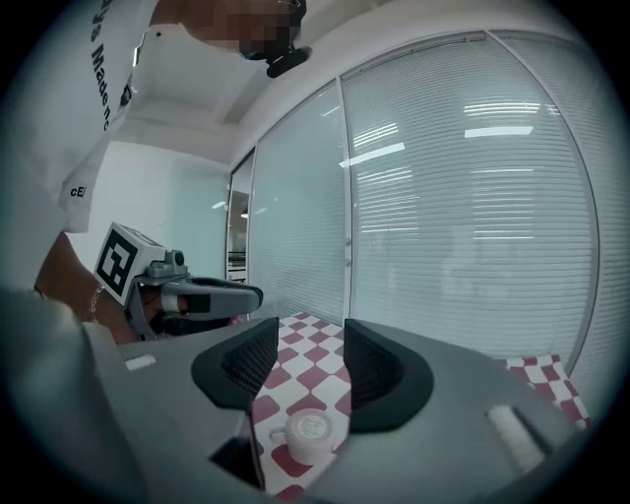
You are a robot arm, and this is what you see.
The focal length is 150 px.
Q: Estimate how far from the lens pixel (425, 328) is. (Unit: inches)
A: 17.4 in.
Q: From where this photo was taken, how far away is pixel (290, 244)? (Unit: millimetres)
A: 966 mm.
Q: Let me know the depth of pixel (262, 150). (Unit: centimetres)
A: 134.8 cm.
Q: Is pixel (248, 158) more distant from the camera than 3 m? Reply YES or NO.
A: NO.
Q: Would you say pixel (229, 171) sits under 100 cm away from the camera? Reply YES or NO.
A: NO.
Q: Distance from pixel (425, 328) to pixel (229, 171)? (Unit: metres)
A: 2.813 m.
